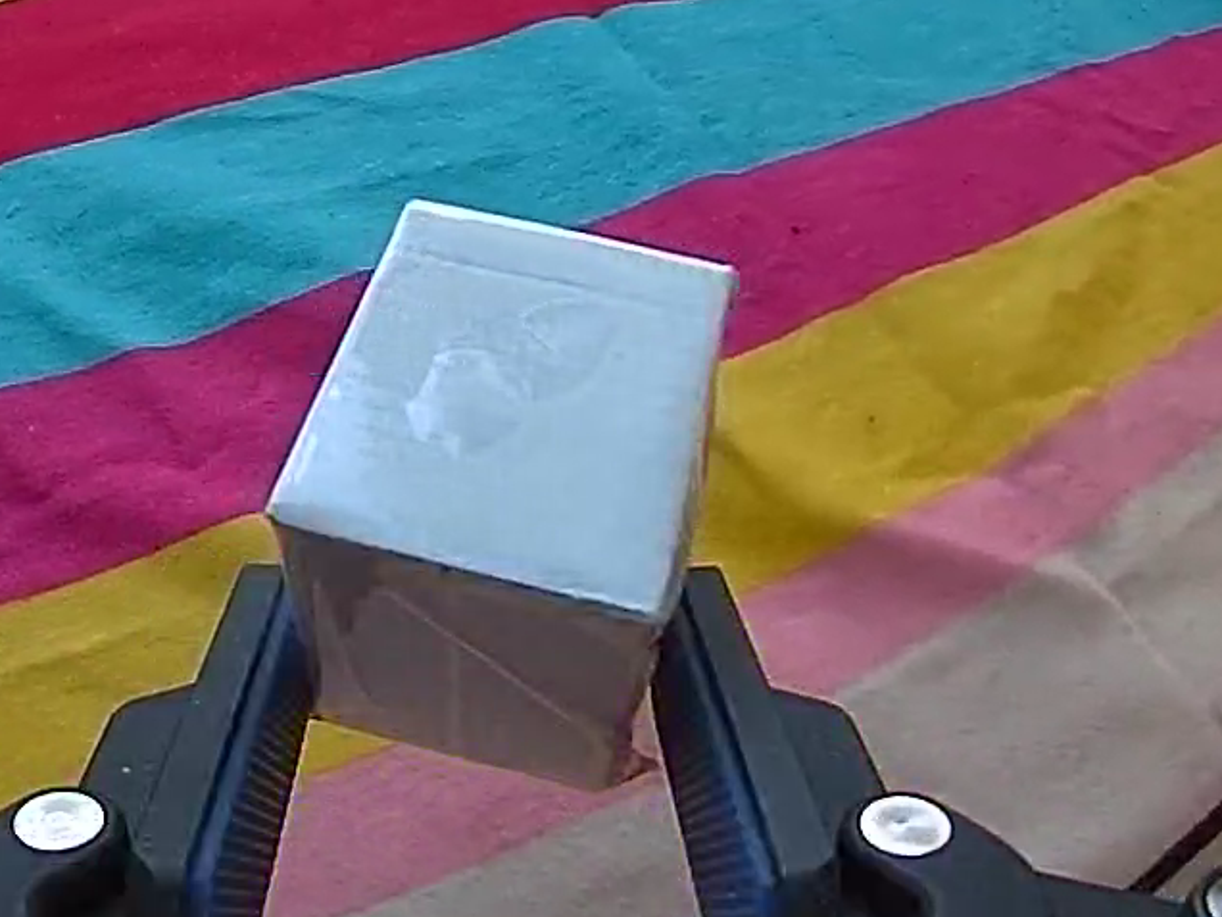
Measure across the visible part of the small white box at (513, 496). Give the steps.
True size ≈ 3.1 cm
Edge pixels: (292, 448), (688, 534)
Apparent size = √((688 - 292)² + (534 - 448)²) = 405 px
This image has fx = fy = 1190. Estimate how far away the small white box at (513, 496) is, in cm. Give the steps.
Distance = focal length × true size / apparent size = 1190 × 3.1 / 405 = 9.1 cm
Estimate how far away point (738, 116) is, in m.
0.27
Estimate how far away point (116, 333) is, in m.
0.22
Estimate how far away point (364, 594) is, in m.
0.09
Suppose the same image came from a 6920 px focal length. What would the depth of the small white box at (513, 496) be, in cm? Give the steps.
Distance = focal length × true size / apparent size = 6920 × 3.1 / 405 = 53.0 cm
